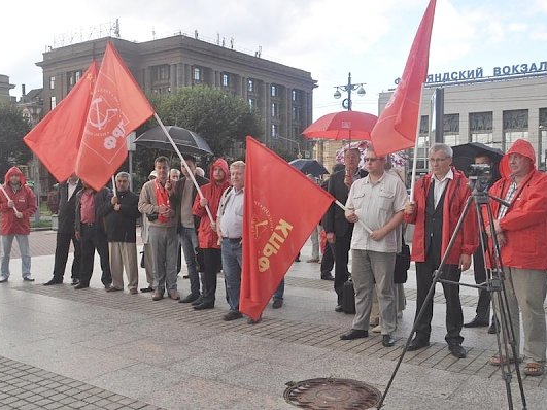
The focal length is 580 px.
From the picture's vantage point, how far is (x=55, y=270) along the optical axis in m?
10.2

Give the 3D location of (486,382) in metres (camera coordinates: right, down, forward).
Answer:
(1.76, 1.46, 4.77)

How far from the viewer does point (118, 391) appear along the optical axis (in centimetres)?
471

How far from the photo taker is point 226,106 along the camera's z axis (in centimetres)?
5110

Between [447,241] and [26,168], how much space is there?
230 feet

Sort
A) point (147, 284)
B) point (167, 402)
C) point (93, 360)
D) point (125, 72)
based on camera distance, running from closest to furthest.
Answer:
point (167, 402), point (93, 360), point (125, 72), point (147, 284)

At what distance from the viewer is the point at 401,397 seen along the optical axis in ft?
14.7

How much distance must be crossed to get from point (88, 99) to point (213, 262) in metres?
3.23

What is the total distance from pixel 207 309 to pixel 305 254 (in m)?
6.48

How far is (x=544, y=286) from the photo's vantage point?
5020 mm

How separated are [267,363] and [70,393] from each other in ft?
5.69

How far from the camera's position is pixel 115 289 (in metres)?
9.47

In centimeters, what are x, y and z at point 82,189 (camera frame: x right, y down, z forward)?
(-330, -28, 1013)

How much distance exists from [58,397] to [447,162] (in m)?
4.07

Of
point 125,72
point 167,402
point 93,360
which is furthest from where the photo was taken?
point 125,72

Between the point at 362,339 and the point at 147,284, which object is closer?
the point at 362,339

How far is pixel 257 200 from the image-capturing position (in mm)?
6081

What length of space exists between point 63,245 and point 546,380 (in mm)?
8160

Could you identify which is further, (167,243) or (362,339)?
(167,243)

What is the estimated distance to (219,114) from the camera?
50.5 metres

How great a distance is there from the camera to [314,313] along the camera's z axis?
7602 millimetres

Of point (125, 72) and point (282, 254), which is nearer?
point (282, 254)

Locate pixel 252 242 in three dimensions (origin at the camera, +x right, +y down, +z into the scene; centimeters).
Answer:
(-21, 38, 595)
